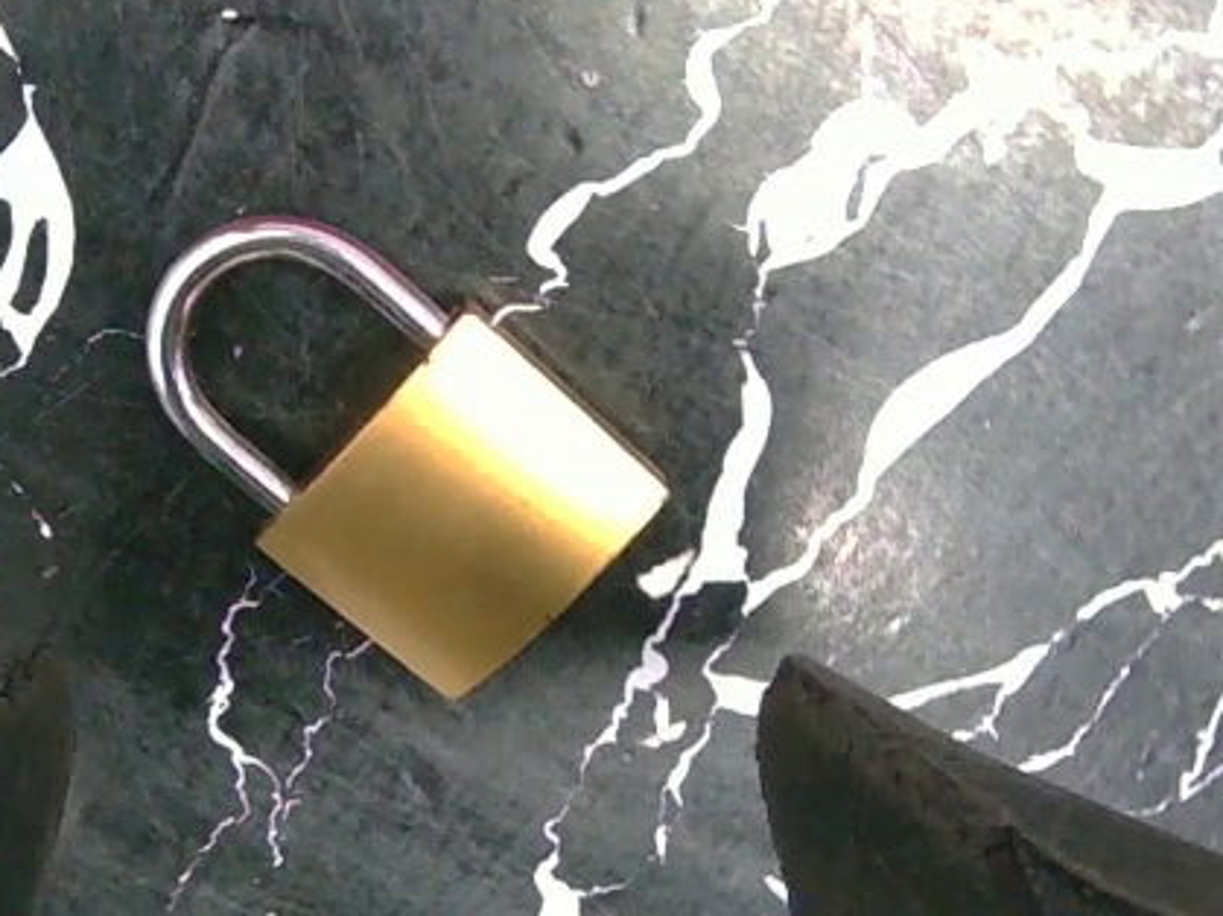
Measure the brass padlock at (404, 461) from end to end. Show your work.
Real span ≈ 5.7 cm
Endpoints: (176, 266), (568, 602)
Span in the image = √((568 - 176)² + (602 - 266)²) = 516 px
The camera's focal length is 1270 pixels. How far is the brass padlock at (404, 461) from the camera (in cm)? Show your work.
Distance = focal length · real span / span in the image = 1270 · 5.7 / 516 = 14.0 cm
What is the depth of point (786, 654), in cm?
14.5
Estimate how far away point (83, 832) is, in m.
0.175
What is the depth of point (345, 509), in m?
0.139
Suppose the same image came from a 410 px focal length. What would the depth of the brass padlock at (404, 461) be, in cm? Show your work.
Distance = focal length · real span / span in the image = 410 · 5.7 / 516 = 4.5 cm
